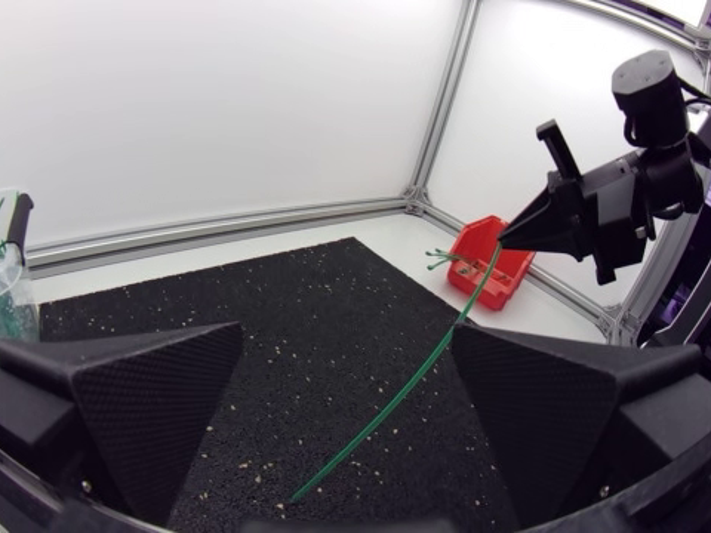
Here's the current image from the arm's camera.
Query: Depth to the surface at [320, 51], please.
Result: around 0.546 m
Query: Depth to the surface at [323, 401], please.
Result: around 0.345 m
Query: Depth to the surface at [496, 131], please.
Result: around 0.802 m
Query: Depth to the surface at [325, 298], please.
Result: around 0.508 m
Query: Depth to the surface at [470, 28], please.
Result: around 0.737 m
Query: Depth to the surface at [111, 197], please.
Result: around 0.423 m
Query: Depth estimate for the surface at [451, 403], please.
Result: around 0.384 m
